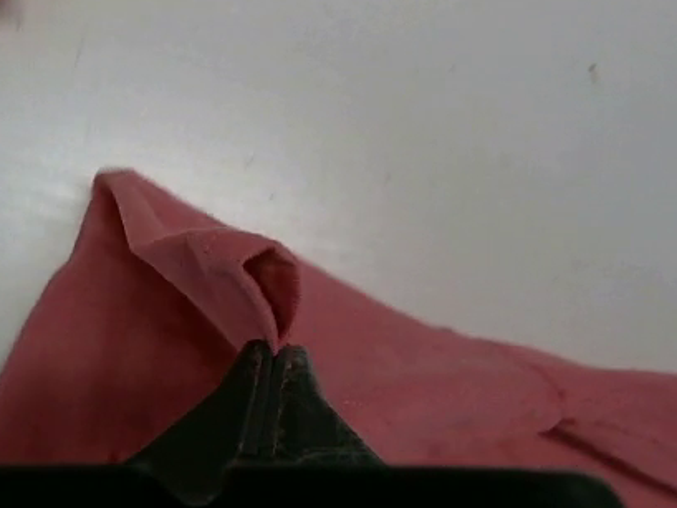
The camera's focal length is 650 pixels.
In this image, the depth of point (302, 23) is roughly 302 millimeters.
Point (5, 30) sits 253 millimeters from the camera.
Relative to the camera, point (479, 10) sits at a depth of 340 millimeters.
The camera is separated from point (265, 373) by 120 millimeters.
